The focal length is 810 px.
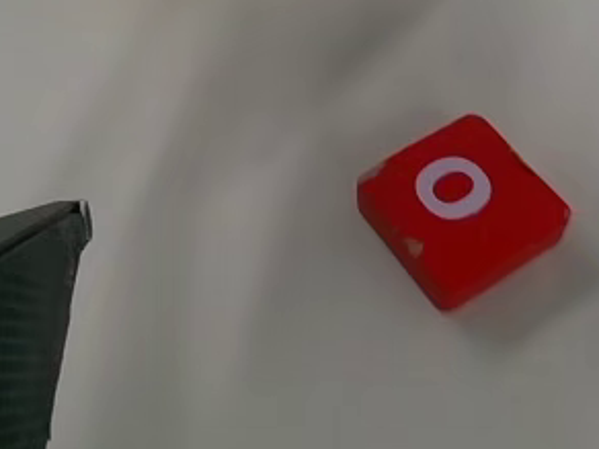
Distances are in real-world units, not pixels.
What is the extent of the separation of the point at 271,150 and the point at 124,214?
0.035 m

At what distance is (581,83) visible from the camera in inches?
7.26

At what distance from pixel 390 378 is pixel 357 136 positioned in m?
0.058

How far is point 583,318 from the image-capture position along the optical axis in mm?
153

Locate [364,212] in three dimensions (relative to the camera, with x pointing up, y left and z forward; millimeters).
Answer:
(3, -13, 164)

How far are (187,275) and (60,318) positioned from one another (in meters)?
0.071

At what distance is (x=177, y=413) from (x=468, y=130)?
8.0 cm

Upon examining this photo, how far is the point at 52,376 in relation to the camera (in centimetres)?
9.2

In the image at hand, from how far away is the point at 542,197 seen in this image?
156mm

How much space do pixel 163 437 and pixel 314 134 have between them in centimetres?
7.4

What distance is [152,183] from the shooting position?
0.181 meters

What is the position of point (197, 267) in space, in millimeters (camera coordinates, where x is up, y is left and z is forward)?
(-9, 21, 168)

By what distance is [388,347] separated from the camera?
0.155 m

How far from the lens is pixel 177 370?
0.156m

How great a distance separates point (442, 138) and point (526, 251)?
0.029 meters

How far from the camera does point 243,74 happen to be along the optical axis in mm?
196

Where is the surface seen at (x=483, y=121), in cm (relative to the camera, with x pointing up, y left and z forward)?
(2.1, -3.8, 16.6)

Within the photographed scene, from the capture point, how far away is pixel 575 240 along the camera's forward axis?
0.532 ft
